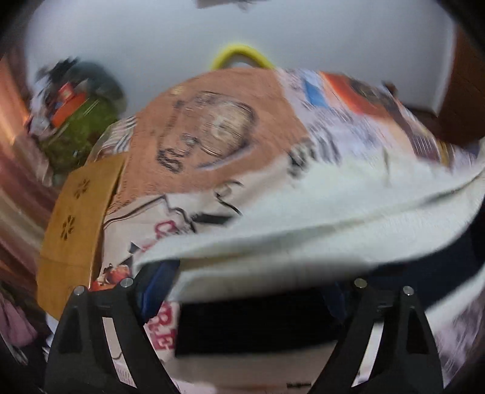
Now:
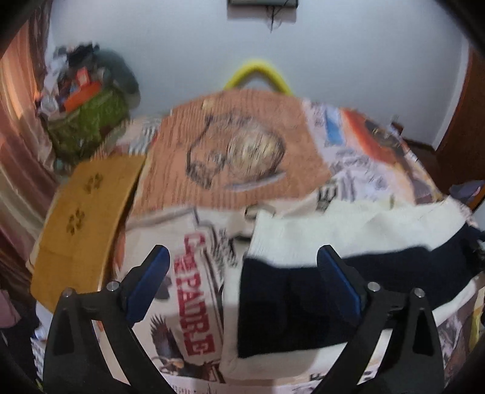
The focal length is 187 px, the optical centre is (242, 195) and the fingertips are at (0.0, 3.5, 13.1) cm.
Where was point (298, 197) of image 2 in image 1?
[270, 165]
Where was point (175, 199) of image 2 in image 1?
[148, 188]
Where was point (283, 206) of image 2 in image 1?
[254, 178]
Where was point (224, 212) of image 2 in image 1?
[195, 193]
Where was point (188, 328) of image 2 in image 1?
[153, 320]
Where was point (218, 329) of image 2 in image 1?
[181, 323]
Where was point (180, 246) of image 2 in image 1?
[151, 235]
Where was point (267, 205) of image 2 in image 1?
[237, 179]
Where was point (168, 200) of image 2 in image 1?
[141, 190]
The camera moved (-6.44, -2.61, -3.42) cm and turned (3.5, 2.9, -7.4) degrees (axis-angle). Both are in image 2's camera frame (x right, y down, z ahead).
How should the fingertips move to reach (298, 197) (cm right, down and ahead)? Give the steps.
Same point in image 1: (270, 165)
Lens distortion: small
With the camera's turn undone = (270, 165) rotated by (-3.5, -2.9, 7.4) degrees = (263, 180)
Shift in x = 263 - 298 = -35 px
Pixels from centre = 263 - 242 = 21 px
Depth = (focal length * move right - pixels from centre * move ahead) / shift = (187 * (-6.44) - 21 * (-3.42)) / (-35) = (-1204.28 - (-71.82)) / (-35) = -1132.46 / (-35) = 32.4 cm
Right of the camera ≈ 9.9 cm
Down from the camera ≈ 0.2 cm
From the fingertips = (right, down, depth) - fingertips = (9.9, 0.2, 32.4) - (0.0, 3.5, 13.1) = (9.9, -3.3, 19.3) cm
Would closing now pinch that exact spot? no
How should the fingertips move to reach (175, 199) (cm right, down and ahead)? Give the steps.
Same point in image 1: (148, 188)
Lens distortion: too large to triangulate
Depth ≈ 34.6 cm
Right of the camera ≈ -13.0 cm
Down from the camera ≈ 0.7 cm
From the fingertips = (right, down, depth) - fingertips = (-13.0, 0.7, 34.6) - (0.0, 3.5, 13.1) = (-13.0, -2.8, 21.5) cm
Would closing now pinch that exact spot? no
